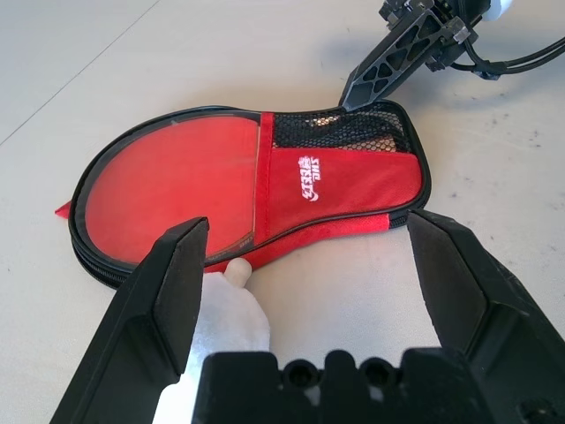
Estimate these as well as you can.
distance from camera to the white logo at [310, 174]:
0.260 meters.
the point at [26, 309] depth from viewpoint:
0.246 meters.
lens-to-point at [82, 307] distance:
0.243 meters.
